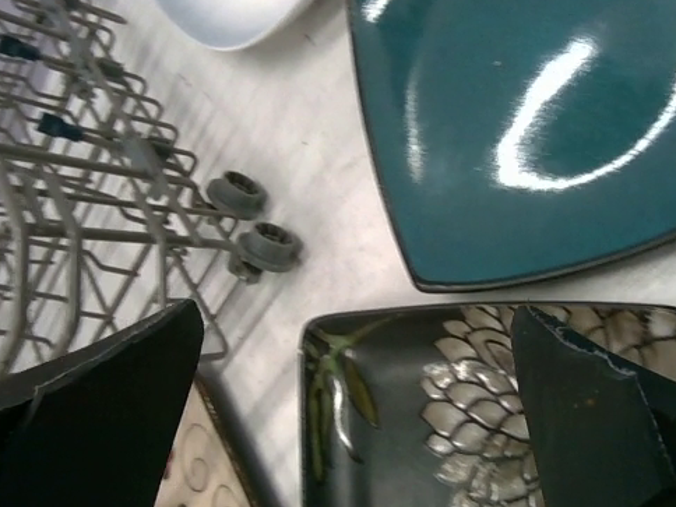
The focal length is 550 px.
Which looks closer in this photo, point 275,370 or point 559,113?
point 559,113

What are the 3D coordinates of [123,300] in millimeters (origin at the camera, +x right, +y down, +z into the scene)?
(-168, 37, 442)

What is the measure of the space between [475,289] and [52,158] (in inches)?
8.10

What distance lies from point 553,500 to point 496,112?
171 millimetres

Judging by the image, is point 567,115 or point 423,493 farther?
point 423,493

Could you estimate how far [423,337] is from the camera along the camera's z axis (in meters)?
0.25

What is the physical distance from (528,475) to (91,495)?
0.18 meters

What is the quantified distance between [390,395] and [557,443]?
0.533 feet

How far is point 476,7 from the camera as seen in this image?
247 millimetres

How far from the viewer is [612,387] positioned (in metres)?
0.09

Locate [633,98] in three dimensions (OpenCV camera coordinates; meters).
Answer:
(0.111, -0.059, 0.198)

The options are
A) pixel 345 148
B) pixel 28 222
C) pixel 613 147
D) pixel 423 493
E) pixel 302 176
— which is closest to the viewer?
pixel 613 147

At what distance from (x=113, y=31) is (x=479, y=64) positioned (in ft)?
1.29

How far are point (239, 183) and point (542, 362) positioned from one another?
0.27 metres

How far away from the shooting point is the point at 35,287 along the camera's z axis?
546 millimetres

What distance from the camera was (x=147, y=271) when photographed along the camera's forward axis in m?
0.42

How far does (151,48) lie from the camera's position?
1.524 feet

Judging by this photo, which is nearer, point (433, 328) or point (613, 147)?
point (613, 147)

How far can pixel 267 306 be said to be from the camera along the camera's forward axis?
348 millimetres

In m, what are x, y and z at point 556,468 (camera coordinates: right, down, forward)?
(0.046, 0.046, 0.112)

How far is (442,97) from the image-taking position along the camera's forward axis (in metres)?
0.26

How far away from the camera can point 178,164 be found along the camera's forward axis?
0.35m

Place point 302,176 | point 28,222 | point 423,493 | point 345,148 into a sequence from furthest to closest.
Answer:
point 302,176
point 345,148
point 423,493
point 28,222
